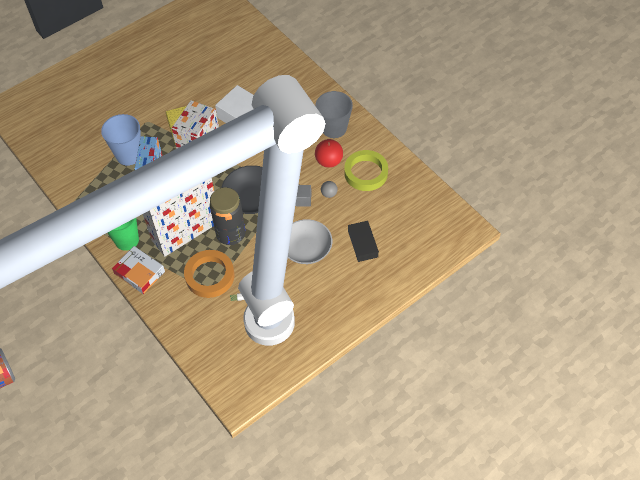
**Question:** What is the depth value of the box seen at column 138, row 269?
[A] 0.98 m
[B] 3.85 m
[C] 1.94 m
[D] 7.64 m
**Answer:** C

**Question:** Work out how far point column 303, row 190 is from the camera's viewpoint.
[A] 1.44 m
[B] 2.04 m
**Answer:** B

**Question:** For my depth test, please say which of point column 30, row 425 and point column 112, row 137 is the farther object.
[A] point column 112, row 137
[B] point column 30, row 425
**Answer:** B

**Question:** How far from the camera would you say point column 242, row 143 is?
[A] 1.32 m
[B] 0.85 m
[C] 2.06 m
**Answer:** A

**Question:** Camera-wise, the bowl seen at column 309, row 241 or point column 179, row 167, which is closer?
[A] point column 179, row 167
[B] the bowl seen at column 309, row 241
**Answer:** A

